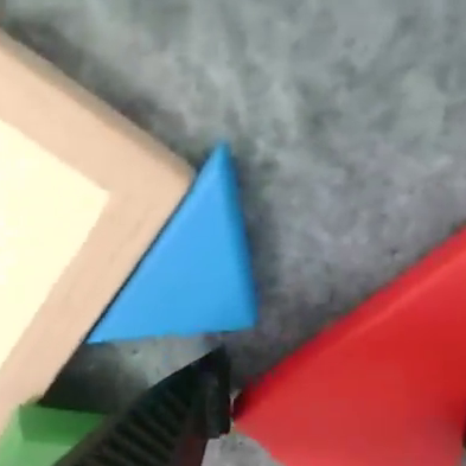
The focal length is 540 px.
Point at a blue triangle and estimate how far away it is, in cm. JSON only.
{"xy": [187, 279], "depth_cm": 10.3}
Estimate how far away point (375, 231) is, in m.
0.102
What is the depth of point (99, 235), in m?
0.097
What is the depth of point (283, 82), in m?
0.091
